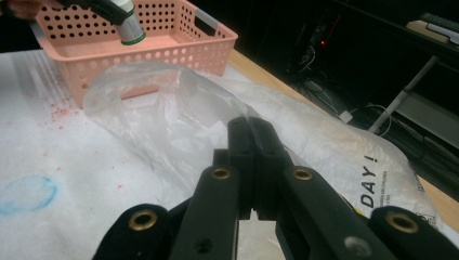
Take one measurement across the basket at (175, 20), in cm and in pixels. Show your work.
Real span ≈ 27.2 cm
Opposite edges: (51, 57), (232, 44)
Span in pixels = √((232 − 51)² + (57 − 44)²) = 181 px
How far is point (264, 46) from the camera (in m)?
1.459
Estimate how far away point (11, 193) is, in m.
0.235
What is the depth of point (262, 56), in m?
1.510
